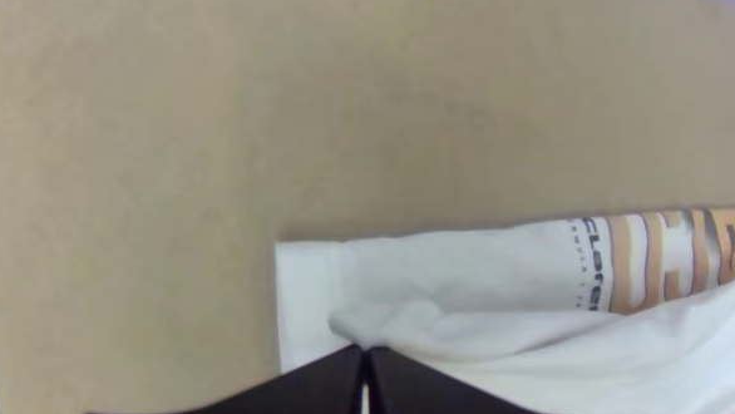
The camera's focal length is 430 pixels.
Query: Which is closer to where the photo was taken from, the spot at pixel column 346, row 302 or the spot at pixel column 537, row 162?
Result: the spot at pixel column 346, row 302
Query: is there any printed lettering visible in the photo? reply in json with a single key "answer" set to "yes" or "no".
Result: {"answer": "yes"}
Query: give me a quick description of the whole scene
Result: a white piece of fabric that looks like a t-shirt lies folded on a plain tan surface, with orange and dark printing on the right side. the dark tips of a gripper are at the bottom edge, right by a bunched-up bit of the fabric.
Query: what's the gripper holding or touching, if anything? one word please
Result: fabric
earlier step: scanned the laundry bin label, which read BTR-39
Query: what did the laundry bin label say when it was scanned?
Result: the laundry bin label read BTR-39.
